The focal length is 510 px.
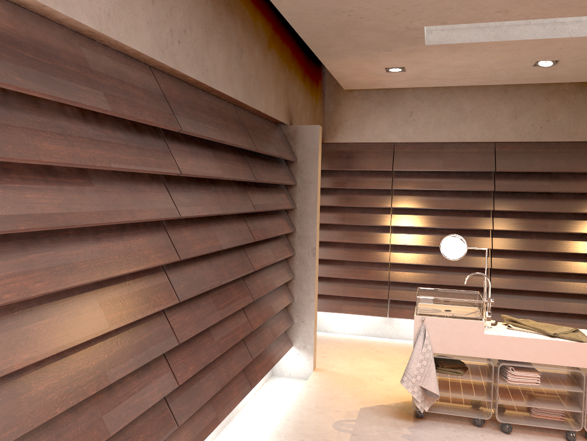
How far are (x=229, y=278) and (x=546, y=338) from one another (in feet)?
6.38

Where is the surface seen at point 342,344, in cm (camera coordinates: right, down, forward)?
(48, 120, 495)

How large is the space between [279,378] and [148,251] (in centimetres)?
248

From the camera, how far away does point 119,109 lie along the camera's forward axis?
1794 millimetres

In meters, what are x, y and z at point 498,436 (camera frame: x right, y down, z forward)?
(1.25, 1.32, 3.10)

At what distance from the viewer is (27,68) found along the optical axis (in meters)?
1.42

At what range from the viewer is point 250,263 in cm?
320

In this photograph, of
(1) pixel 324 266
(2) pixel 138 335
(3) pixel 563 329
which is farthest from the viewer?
(1) pixel 324 266

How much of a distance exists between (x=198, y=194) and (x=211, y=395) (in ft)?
3.41

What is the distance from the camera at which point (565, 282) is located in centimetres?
484

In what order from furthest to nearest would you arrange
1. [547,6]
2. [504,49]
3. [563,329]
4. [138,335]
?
[504,49] > [563,329] > [547,6] > [138,335]

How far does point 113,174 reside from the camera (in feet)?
6.29

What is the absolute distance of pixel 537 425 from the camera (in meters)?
3.09

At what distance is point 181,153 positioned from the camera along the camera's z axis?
234cm

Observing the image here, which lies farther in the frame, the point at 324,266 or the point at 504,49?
the point at 324,266

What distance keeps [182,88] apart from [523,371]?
2601mm

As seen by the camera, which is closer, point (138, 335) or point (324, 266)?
point (138, 335)

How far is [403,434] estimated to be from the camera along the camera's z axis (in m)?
3.10

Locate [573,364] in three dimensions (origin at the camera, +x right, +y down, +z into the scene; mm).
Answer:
(1668, 855, 3028)

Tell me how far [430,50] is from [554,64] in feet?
3.49

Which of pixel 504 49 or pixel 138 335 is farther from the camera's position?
pixel 504 49

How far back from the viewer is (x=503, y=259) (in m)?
4.98

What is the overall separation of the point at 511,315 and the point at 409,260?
43.4 inches
